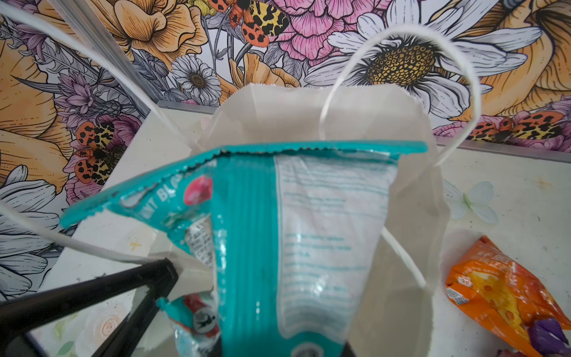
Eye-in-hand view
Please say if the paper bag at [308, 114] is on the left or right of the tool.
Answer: right
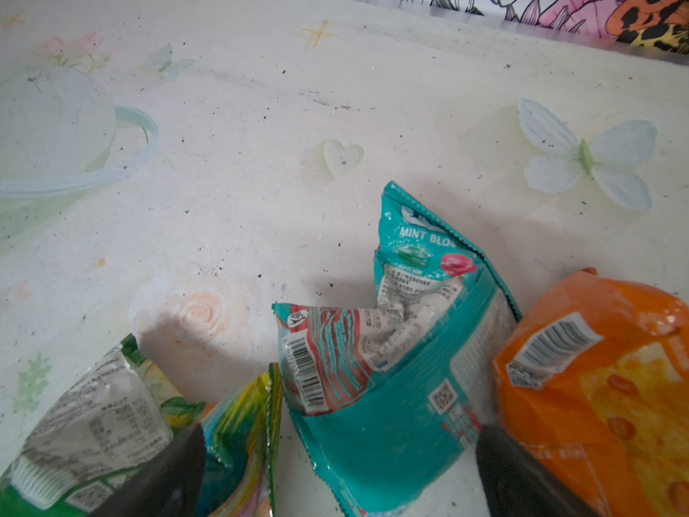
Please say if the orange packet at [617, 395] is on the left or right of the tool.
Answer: right
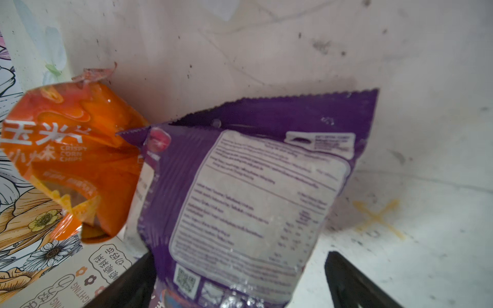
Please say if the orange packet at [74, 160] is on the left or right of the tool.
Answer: left
